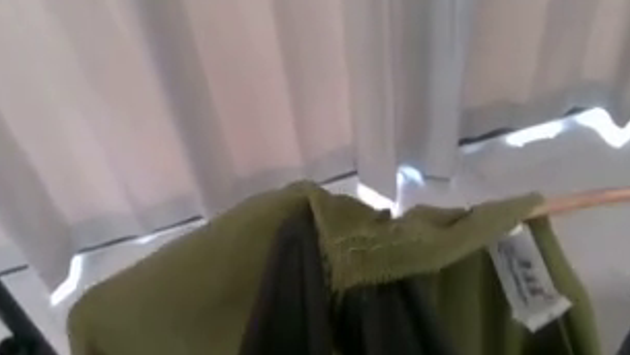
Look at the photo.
Input: The spot at 455,188 is further than the spot at 267,50 by how much? Measure in cm. Digits only.
Output: 29
Input: From where this photo was taken, how far away is the spot at 395,42? Measure in cm. Digits only.
Output: 138
Input: How far apart, point to point, are the spot at 267,50 and the spot at 463,9? Measure in cm. Digits only.
Output: 39
Input: I'd like the distance from the camera to the spot at 65,211. Measure in cm. Digits only.
Output: 153
